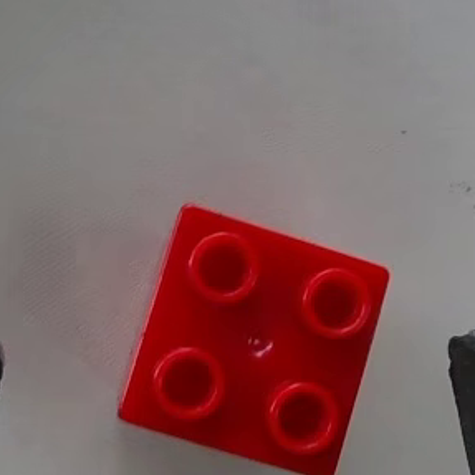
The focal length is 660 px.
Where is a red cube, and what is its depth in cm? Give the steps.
Position in the image: (255, 340)
Edges: (149, 311), (363, 374)
Size in the image = sqrt((363 - 149)^2 + (374 - 311)^2) = 223 px
True size: about 3.4 cm
Depth = focal length * true size / size in the image = 660 * 3.4 / 223 = 10.1 cm
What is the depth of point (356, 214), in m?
0.123
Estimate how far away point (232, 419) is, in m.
0.098
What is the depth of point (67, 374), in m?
0.114
